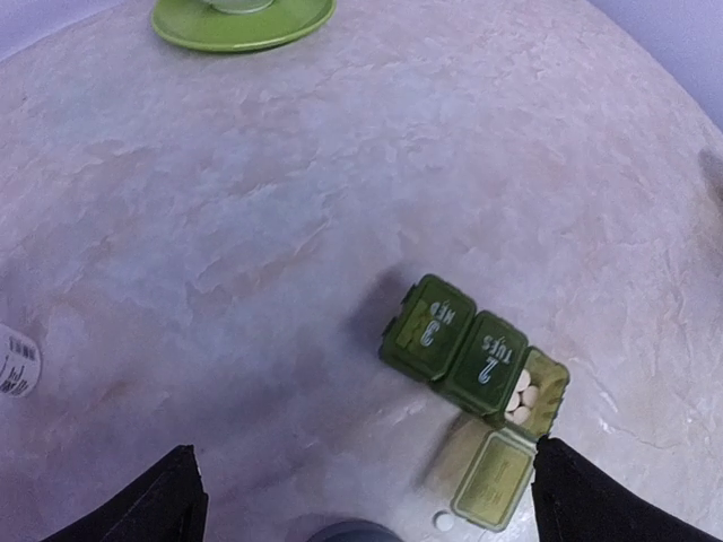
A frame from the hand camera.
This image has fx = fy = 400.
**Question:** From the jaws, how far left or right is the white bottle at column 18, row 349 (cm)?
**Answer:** 15.7 centimetres left

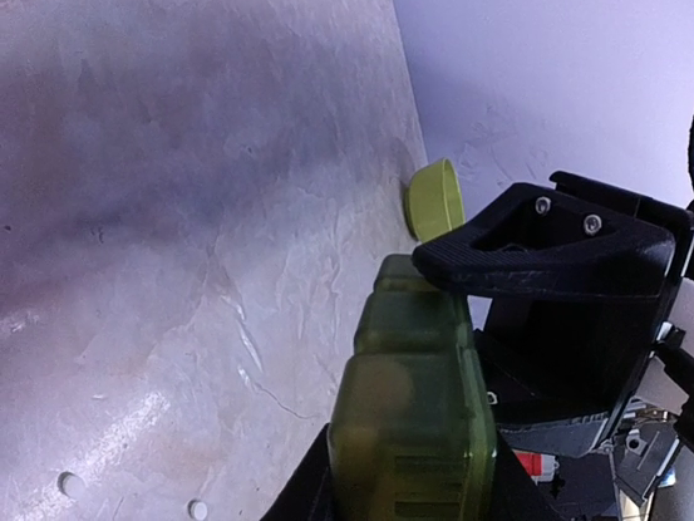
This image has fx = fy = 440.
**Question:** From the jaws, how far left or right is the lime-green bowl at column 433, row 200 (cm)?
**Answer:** 3.3 centimetres right

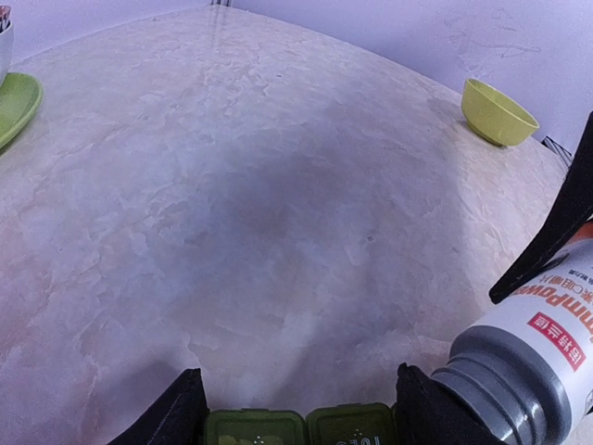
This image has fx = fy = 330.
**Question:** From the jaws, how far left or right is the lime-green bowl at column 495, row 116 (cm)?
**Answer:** 22.7 centimetres right

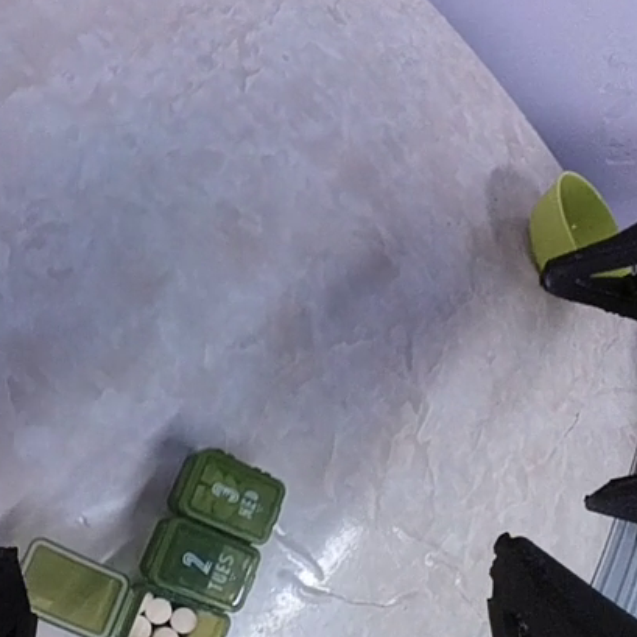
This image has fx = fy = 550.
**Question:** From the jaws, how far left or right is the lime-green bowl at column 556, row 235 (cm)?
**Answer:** 23.1 centimetres right

